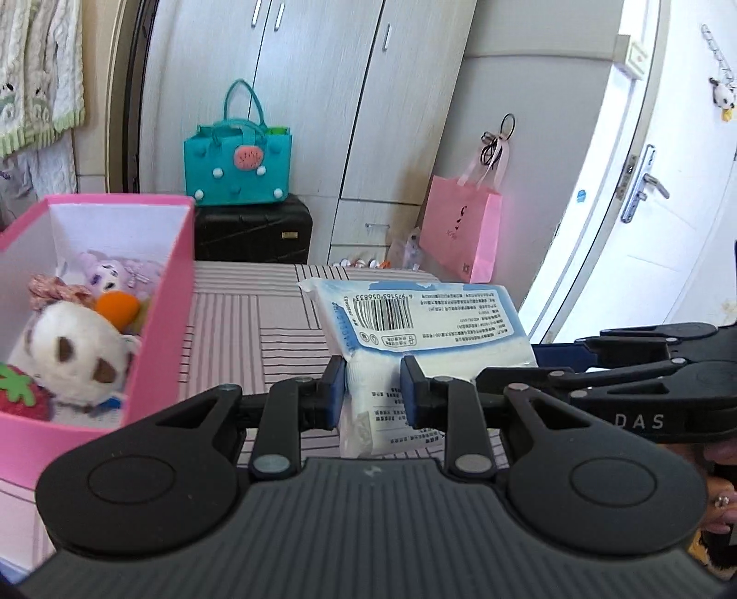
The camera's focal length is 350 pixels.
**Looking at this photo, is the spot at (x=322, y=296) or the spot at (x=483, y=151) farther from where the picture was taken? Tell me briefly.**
the spot at (x=483, y=151)

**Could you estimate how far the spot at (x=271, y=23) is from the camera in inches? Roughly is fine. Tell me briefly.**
29 in, roughly.

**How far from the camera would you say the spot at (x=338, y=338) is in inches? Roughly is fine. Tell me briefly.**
6 in.

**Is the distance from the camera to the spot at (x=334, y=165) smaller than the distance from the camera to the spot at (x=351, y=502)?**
No.

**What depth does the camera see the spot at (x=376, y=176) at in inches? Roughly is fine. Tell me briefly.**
Its depth is about 45 in.

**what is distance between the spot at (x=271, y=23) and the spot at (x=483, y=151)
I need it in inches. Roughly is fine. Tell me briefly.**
About 28 in, straight-line.

